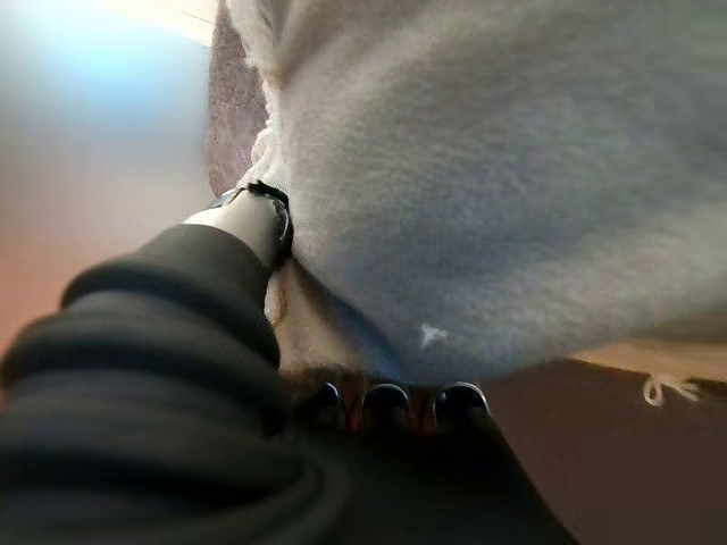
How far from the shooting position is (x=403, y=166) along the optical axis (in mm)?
74

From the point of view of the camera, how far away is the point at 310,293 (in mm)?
102

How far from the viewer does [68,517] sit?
36mm

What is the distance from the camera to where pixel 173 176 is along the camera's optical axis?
0.789 meters

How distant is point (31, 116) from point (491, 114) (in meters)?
0.872

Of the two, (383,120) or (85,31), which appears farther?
(85,31)

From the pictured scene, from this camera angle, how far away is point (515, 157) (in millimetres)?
66

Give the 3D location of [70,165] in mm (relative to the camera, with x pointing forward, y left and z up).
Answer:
(715, 519, 160)

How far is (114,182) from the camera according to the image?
750 millimetres

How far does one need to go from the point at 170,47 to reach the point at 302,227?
813mm

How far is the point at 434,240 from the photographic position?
7.4cm

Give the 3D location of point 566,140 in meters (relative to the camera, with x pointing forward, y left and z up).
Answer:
(0.063, -0.040, 0.018)

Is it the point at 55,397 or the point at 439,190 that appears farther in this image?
the point at 439,190

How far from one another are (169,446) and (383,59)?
0.076 metres

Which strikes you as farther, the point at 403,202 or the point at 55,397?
the point at 403,202

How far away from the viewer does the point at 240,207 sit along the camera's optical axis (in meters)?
0.086

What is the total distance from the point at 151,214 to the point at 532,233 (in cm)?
85.2

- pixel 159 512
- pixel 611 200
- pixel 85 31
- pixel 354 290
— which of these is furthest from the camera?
pixel 85 31

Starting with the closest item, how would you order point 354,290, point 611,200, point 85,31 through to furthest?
1. point 611,200
2. point 354,290
3. point 85,31

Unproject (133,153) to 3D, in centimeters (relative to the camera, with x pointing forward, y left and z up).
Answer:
(75.0, 41.8, 19.2)

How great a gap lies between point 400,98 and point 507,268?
4.1 cm

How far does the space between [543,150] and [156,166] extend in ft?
2.748

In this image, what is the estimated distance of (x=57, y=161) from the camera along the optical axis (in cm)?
70.4
